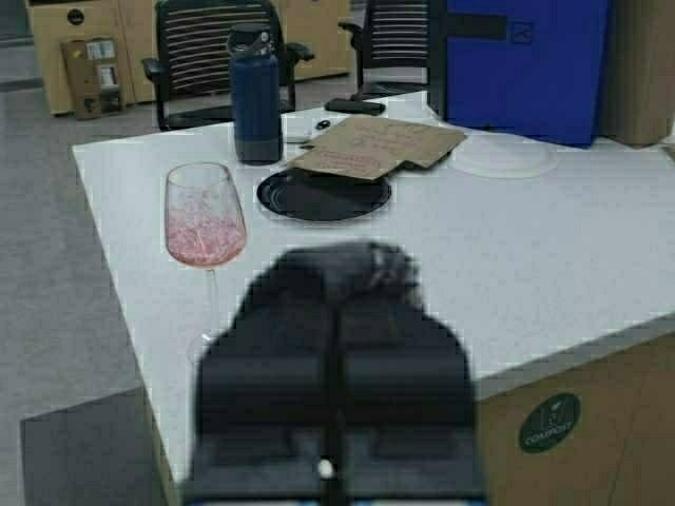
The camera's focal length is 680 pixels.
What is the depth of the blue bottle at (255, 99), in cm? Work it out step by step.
Real size ≈ 23.9 cm
Endpoints: (250, 24), (260, 163)
Size in pixels = √((260 − 250)² + (163 − 24)²) = 139 px
Distance = focal length × real size ÷ size in pixels = 680 × 23.9 ÷ 139 = 116.9 cm
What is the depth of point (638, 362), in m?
0.86
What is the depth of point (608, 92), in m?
1.26
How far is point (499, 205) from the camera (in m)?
1.06
